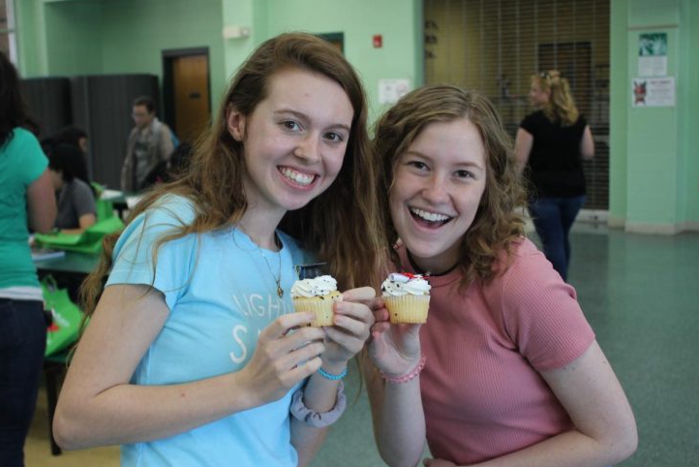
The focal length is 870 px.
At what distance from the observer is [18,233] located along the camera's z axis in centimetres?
286

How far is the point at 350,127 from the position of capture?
4.98 feet

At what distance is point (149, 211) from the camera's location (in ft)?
4.57

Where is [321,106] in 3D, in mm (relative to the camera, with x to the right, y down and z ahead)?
(-45, -208, 1421)

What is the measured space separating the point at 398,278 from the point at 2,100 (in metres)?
1.77

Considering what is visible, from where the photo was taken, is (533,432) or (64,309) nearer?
(533,432)

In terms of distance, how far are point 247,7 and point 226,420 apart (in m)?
11.3

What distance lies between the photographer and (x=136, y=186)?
9.84 m

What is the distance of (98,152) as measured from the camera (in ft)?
45.3

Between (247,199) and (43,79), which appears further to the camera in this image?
(43,79)

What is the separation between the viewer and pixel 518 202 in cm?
170

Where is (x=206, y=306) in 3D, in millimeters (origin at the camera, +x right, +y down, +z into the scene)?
(-225, 115, 1358)

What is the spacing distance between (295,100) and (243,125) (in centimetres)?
12

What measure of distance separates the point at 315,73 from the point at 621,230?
30.6 feet

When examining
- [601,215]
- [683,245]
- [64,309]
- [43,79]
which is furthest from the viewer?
[43,79]

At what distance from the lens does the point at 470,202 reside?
5.13 ft

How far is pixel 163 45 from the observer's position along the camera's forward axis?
1413cm

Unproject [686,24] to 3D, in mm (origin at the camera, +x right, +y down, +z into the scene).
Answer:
(3696, -2285, 9570)

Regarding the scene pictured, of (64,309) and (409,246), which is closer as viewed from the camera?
(409,246)

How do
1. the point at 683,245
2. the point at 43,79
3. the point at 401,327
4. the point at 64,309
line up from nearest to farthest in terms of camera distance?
the point at 401,327
the point at 64,309
the point at 683,245
the point at 43,79

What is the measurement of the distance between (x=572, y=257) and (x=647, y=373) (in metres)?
3.68

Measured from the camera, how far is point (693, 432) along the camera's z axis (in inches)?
154

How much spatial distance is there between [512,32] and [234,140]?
1017 centimetres
